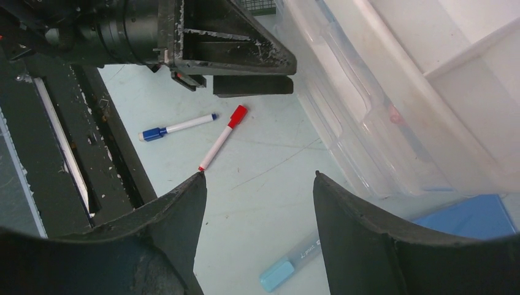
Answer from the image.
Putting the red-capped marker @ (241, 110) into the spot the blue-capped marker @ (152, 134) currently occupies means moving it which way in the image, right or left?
left
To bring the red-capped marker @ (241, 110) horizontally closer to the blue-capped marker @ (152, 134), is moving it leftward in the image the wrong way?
no
